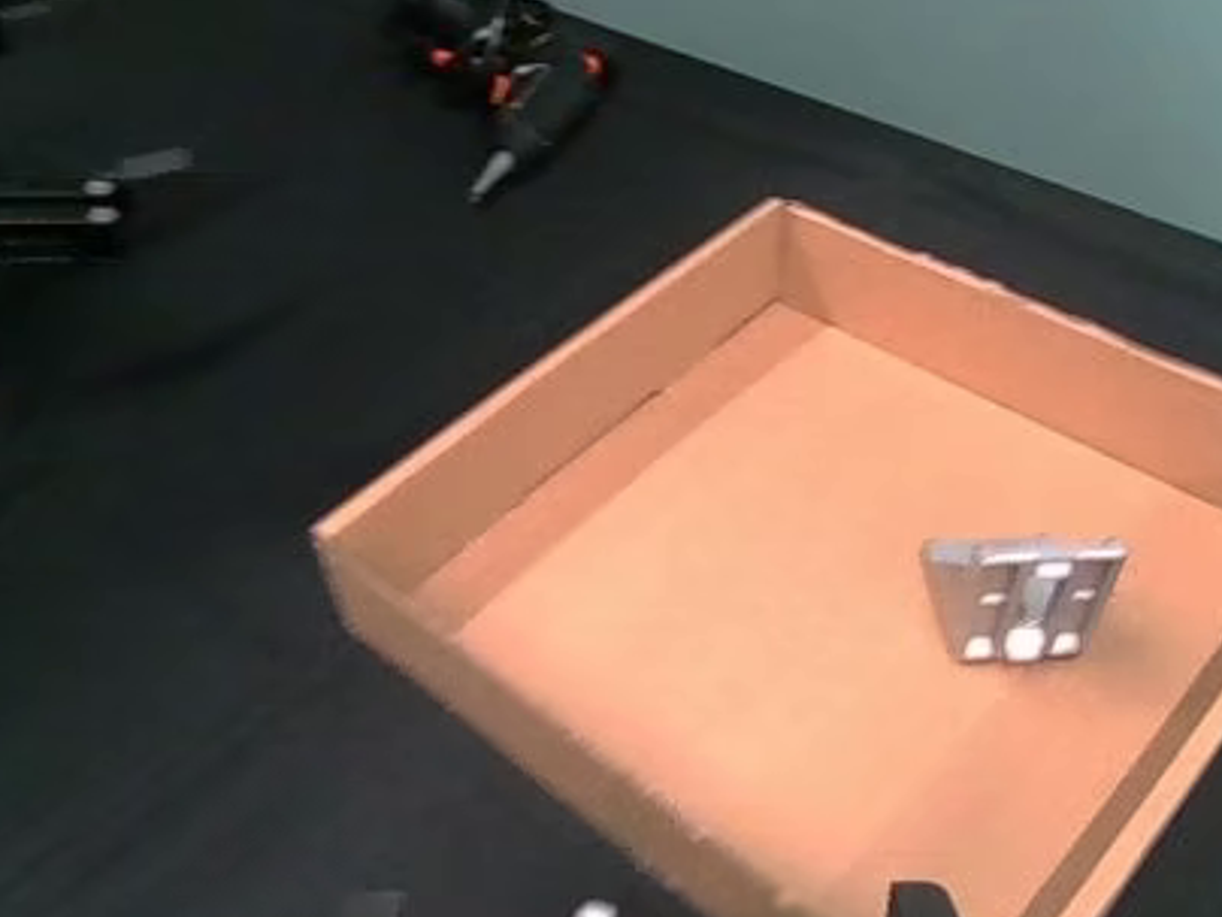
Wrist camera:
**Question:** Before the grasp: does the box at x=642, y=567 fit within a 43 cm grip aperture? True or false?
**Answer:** true

